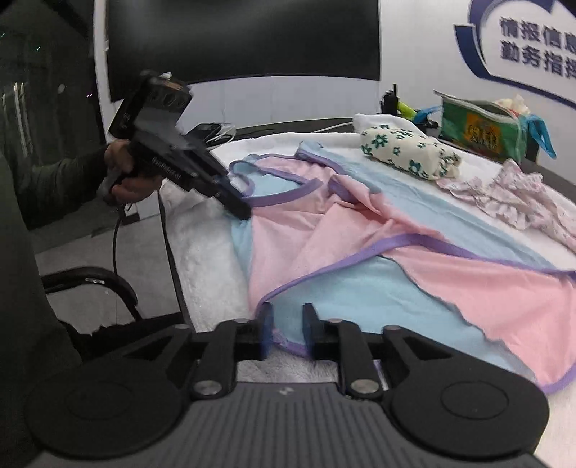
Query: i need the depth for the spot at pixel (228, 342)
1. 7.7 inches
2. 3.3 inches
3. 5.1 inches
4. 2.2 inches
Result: 2. 3.3 inches
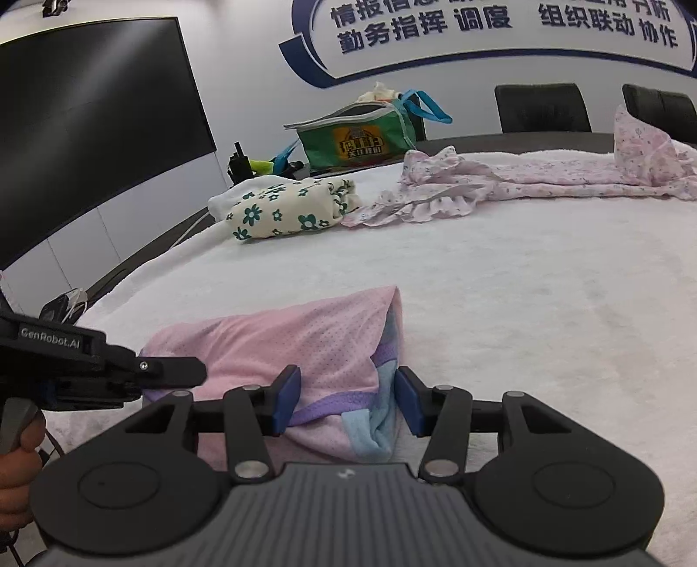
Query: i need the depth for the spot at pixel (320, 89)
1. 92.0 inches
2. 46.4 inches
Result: 1. 92.0 inches
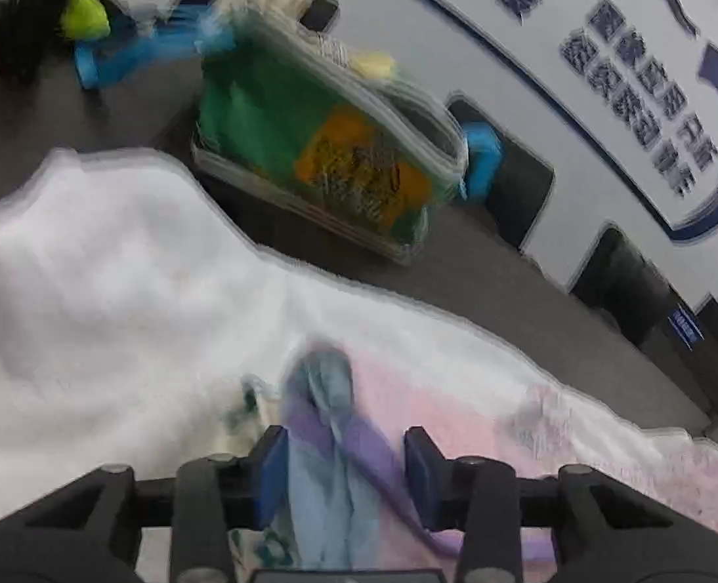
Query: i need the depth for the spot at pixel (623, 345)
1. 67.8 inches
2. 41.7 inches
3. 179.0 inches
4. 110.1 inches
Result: 2. 41.7 inches
